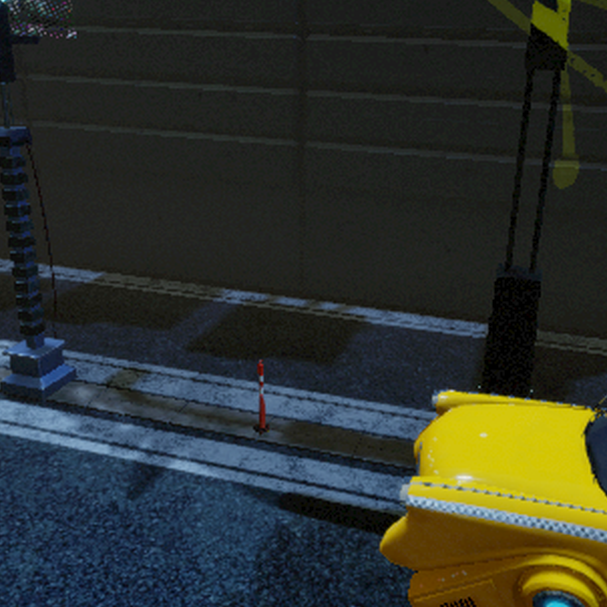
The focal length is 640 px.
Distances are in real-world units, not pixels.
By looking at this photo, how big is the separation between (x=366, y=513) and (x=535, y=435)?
2.48 meters

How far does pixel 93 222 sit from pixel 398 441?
902cm

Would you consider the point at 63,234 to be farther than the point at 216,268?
Yes

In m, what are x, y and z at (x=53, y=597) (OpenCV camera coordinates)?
(-2.17, 2.58, 6.08)

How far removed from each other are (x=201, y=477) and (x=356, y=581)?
232 centimetres

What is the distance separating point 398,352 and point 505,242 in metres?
2.91

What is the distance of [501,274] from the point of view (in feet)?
21.9

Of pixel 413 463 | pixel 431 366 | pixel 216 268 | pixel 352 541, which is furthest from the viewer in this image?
pixel 216 268

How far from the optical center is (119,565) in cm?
641

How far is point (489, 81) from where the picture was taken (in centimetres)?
1031

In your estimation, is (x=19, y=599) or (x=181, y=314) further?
(x=181, y=314)

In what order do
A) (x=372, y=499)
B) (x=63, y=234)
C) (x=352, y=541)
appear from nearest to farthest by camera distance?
1. (x=352, y=541)
2. (x=372, y=499)
3. (x=63, y=234)

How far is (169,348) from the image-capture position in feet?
35.5

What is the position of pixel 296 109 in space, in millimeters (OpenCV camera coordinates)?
(-95, -3580, 11694)

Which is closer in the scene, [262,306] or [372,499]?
[372,499]

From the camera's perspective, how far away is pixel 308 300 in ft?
42.3

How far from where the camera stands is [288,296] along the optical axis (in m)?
13.1

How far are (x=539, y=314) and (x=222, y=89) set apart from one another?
7.25m

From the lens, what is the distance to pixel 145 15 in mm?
12009

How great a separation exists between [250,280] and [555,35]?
8.60 metres

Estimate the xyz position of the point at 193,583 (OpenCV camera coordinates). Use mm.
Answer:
(-970, 2551, 6172)

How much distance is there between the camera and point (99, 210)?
14103 millimetres

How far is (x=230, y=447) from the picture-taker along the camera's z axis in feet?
27.0
